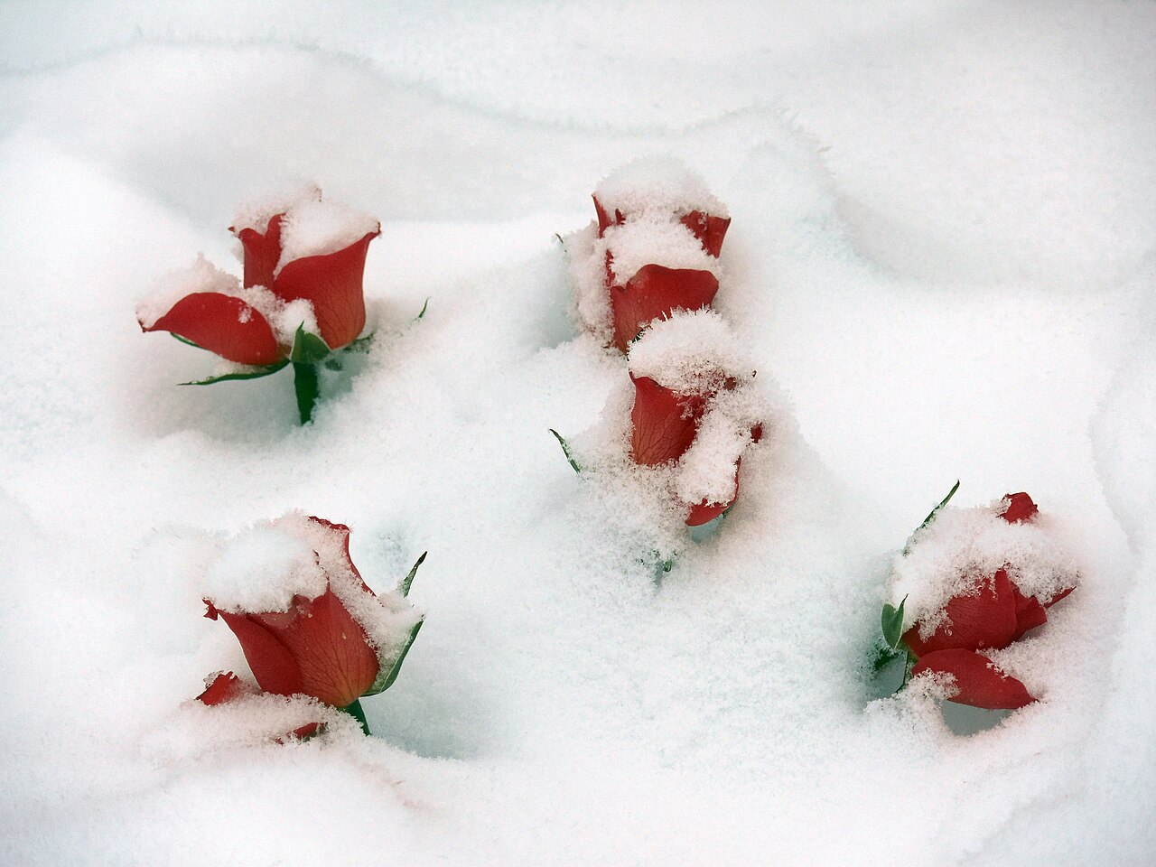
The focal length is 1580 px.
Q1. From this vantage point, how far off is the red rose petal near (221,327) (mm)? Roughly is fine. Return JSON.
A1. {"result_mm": 416}

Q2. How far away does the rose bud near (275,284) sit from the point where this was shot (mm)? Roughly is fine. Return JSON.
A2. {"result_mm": 427}

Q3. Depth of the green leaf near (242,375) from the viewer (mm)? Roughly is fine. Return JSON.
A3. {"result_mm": 424}

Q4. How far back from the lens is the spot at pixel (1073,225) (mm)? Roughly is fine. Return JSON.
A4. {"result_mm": 461}

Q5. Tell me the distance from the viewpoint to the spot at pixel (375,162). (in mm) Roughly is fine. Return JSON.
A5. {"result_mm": 504}

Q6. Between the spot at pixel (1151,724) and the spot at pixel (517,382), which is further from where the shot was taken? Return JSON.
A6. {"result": "spot at pixel (517,382)"}

